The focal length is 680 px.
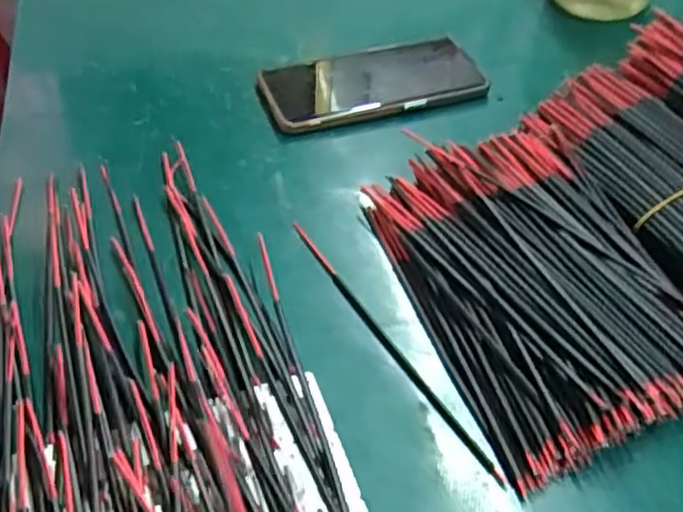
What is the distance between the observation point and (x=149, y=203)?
425 millimetres

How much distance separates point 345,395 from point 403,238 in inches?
4.06

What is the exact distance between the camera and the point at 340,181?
45.1cm

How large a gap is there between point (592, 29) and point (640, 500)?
44.5cm

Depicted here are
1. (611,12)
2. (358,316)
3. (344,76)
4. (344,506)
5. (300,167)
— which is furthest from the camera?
(611,12)

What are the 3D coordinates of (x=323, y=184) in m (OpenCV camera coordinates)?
(-0.012, -0.047, 0.451)

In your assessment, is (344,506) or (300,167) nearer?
(344,506)

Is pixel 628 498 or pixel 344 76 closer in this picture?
pixel 628 498

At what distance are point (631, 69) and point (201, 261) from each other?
1.105 feet

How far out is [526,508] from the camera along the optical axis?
30.7 cm

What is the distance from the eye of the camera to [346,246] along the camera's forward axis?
41.0 centimetres

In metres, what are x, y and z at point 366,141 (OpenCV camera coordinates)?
(0.017, -0.080, 0.479)

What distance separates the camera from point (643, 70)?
0.489 metres

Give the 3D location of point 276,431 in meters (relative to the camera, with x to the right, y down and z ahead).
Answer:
(-0.031, 0.083, 0.323)

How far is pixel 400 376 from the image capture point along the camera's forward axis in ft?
1.145

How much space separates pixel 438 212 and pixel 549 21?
326mm

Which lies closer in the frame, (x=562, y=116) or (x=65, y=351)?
(x=65, y=351)

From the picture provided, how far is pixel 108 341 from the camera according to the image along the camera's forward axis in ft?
1.136

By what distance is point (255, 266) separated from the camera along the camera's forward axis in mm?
386

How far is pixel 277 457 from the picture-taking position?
12.40 inches

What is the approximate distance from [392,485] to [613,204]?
22.3 cm

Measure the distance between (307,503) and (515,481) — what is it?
96 millimetres

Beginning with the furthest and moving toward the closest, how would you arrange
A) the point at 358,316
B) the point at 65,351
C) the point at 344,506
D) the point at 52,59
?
the point at 52,59, the point at 358,316, the point at 65,351, the point at 344,506
